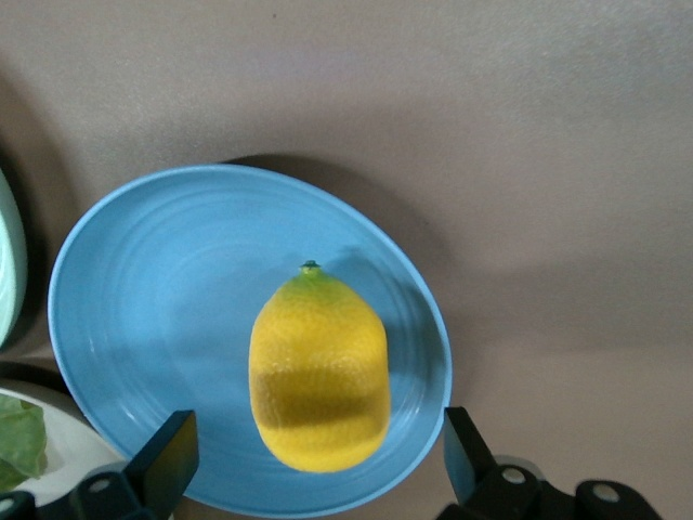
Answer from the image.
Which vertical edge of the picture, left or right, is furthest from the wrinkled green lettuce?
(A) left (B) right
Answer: (B) right
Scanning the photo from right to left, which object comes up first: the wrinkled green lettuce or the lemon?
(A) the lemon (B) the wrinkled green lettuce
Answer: (A) the lemon
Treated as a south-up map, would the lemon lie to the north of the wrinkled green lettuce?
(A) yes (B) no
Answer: (B) no
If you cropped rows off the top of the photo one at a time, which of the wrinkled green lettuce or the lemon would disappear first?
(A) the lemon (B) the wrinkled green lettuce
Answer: (A) the lemon
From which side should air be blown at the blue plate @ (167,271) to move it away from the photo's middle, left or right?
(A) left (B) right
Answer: (B) right
